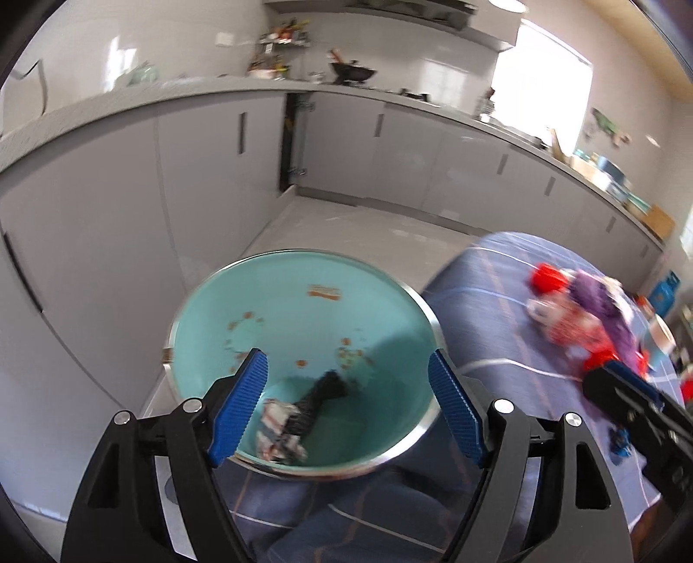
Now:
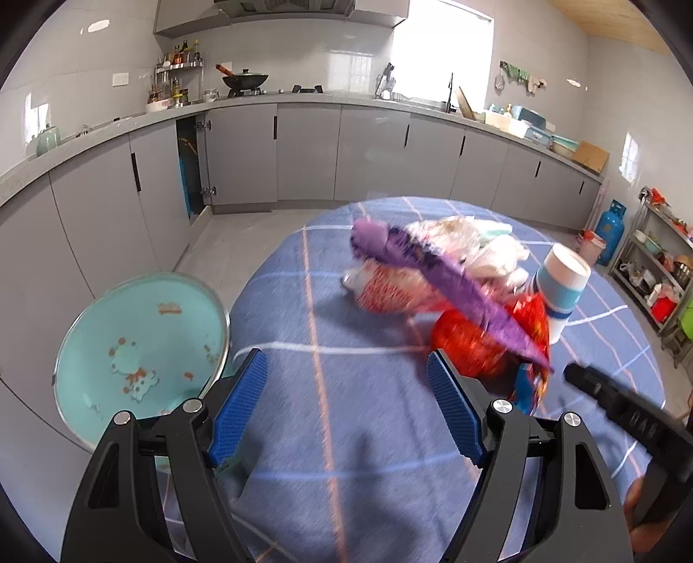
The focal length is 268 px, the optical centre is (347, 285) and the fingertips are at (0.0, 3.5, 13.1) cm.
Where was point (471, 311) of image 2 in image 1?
[626, 358]
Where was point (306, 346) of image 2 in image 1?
[526, 366]
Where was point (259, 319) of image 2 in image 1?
[483, 334]
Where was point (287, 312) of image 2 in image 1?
[502, 332]
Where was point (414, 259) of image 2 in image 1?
[604, 309]
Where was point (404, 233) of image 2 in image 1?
[605, 289]
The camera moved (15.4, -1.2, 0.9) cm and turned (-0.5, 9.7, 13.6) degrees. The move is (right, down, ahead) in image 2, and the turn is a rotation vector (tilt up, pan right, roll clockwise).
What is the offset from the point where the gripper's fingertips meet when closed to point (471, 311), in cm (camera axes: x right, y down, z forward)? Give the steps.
Same point in image 1: (626, 358)
Lens distortion: too large to triangulate
Depth ≈ 16.9 cm
Right of the camera ≈ 8.5 cm
Down from the camera ≈ 1.8 cm
Offset = (right, down, depth) - fingertips = (8.5, 1.8, 16.9) - (0.0, 3.5, 13.1) = (8.5, -1.7, 3.8) cm
Between the fingers? no
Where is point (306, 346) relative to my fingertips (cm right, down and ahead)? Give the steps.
Same point in image 1: (526, 366)
Lens distortion: too large to triangulate
Depth ≈ 18.9 cm
Right of the camera ≈ -2.9 cm
Down from the camera ≈ 4.5 cm
Offset = (right, down, depth) - fingertips = (-2.9, 4.5, 18.9) - (0.0, 3.5, 13.1) = (-2.9, 1.0, 5.8) cm
Between the fingers? no
